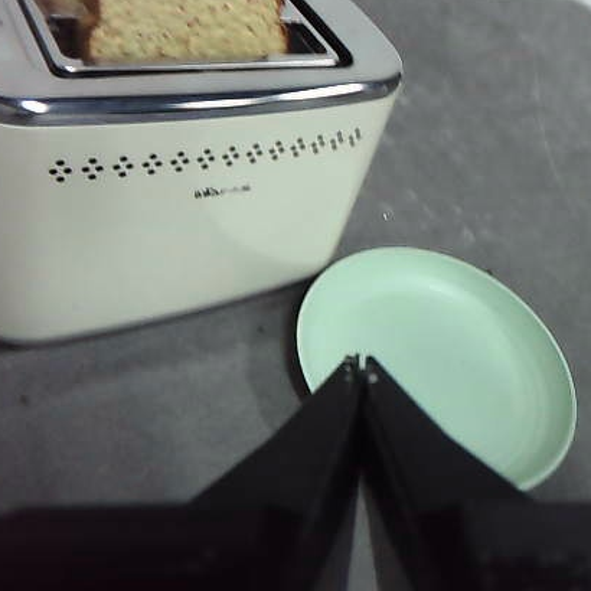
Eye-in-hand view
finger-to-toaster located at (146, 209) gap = 23.5 cm
